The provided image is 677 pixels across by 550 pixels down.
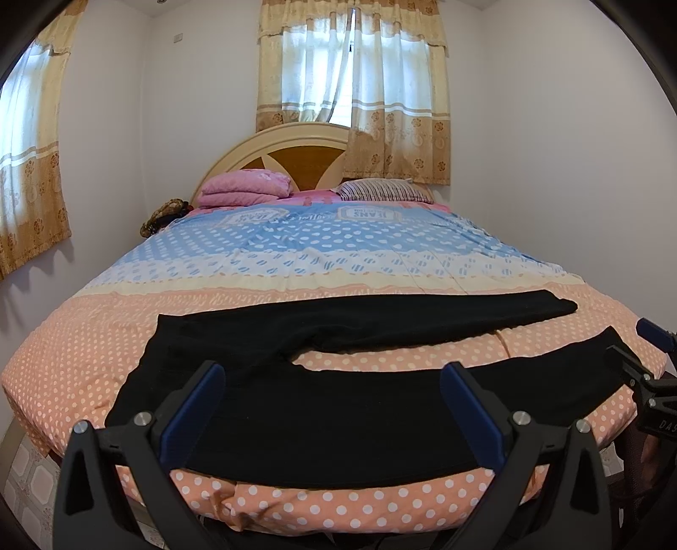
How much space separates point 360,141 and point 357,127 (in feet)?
0.36

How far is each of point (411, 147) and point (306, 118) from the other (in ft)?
2.61

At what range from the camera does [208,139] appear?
159.3cm

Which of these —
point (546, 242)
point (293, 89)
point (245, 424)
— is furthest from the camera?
point (293, 89)

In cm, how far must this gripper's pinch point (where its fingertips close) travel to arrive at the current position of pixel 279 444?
16.1

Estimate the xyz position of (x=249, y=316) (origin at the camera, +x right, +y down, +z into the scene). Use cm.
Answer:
(-13.9, 4.6, 42.6)

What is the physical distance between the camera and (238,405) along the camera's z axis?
0.26 metres

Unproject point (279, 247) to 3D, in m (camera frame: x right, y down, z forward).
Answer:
(-0.150, -0.124, 0.750)

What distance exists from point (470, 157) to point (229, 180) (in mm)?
1817

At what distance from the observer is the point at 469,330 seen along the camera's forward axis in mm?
355

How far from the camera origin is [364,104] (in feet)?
4.86

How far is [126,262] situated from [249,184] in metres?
0.91

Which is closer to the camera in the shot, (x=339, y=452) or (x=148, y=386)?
(x=339, y=452)

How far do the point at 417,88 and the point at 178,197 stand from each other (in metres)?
2.06

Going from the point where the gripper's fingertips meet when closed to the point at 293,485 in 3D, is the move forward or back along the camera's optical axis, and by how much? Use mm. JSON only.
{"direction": "forward", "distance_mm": 60}

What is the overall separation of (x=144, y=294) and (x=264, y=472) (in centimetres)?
52.1

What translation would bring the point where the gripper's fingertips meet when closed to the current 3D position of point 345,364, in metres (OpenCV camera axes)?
(0.019, 0.061, 0.191)

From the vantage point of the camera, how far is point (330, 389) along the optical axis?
280mm

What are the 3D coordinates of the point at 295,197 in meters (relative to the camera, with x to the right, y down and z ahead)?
(-0.216, -0.567, 1.525)

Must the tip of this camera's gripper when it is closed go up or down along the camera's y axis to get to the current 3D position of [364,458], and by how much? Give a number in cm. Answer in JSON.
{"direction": "down", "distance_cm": 12.7}

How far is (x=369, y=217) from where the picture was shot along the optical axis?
3.599 ft

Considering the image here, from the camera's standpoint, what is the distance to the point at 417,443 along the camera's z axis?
217 millimetres

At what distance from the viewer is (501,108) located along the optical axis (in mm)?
1363

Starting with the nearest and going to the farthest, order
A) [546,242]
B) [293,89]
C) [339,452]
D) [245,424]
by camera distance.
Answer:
[339,452] → [245,424] → [546,242] → [293,89]

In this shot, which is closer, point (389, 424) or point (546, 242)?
point (389, 424)

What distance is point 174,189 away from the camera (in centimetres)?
173.3

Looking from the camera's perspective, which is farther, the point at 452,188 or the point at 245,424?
the point at 452,188
